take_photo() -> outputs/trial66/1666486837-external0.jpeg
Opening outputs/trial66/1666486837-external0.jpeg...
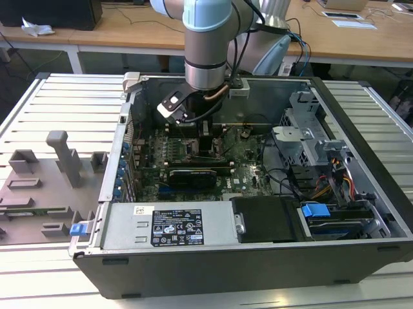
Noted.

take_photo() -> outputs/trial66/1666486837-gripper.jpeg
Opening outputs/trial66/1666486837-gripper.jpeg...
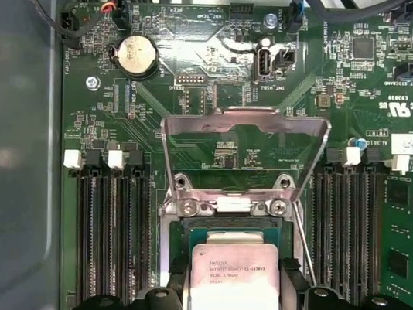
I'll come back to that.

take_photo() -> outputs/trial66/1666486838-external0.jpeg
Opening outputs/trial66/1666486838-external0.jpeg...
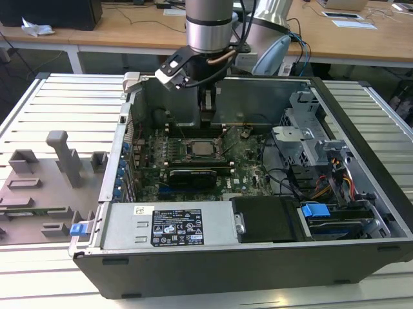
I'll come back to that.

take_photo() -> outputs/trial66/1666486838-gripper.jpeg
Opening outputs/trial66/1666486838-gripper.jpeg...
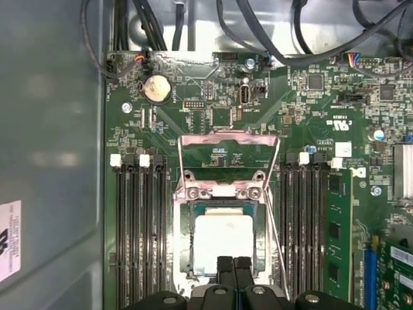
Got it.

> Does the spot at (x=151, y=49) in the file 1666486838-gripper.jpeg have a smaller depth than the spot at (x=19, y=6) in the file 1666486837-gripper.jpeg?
Nope
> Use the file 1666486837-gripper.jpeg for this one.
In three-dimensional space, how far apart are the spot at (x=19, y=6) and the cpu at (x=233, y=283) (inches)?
6.2
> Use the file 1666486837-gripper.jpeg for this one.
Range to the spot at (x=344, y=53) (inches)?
6.5
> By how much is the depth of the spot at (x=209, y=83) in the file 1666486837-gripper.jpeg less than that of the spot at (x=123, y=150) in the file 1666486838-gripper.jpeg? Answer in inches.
2.8
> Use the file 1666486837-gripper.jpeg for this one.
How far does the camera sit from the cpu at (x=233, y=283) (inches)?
5.9
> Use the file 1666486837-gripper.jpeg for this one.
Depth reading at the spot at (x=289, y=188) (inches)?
6.4
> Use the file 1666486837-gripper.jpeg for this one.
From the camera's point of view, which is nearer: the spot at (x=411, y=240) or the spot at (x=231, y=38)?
spot at (x=411, y=240)
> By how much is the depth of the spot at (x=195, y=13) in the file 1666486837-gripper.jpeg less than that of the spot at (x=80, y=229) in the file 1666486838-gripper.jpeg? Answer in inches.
1.3
